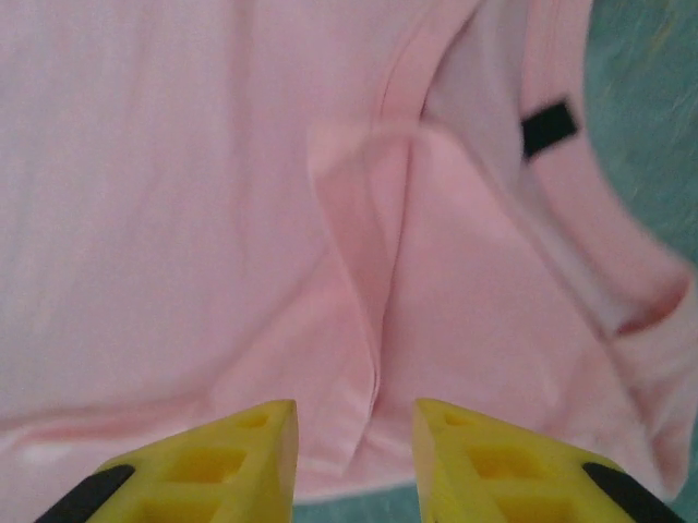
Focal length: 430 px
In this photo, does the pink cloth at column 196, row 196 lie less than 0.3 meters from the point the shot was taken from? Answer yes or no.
Yes
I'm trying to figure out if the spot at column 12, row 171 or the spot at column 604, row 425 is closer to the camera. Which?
The spot at column 604, row 425
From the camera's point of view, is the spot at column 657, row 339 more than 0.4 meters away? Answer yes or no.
No
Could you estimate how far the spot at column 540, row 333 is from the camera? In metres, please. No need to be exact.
0.18 meters
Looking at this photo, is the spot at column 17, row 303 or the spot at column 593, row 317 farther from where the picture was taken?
The spot at column 17, row 303
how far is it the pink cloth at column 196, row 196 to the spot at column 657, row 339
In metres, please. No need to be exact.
0.22 meters
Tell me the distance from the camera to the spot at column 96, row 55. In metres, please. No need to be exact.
0.22 meters
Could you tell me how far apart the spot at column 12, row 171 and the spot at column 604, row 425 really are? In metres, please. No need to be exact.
0.33 meters
